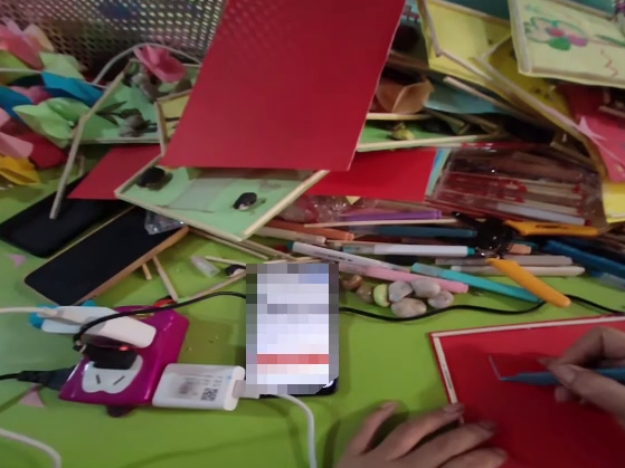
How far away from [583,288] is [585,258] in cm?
3.8

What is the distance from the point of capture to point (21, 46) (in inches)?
20.52

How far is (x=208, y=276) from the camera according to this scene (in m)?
0.35

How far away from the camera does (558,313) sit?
28.1cm

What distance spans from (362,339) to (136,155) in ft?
1.27

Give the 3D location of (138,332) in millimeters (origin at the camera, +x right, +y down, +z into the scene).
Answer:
(-126, 97, 260)

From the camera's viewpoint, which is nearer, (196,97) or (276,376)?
(276,376)

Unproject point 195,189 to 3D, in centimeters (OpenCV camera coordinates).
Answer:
(-10.5, -5.0, 36.3)

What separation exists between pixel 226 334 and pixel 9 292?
0.716ft

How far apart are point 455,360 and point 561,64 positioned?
337 millimetres

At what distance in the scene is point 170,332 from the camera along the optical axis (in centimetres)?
28.2

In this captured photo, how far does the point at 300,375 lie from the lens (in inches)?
10.04

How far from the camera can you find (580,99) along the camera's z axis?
32.2 centimetres

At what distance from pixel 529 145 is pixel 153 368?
1.423 ft

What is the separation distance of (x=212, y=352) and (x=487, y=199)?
321mm

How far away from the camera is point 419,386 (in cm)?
24.5

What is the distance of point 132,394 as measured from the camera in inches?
9.53

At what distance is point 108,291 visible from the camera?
342 millimetres

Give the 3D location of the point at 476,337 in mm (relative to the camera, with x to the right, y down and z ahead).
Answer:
(141, 116, 271)
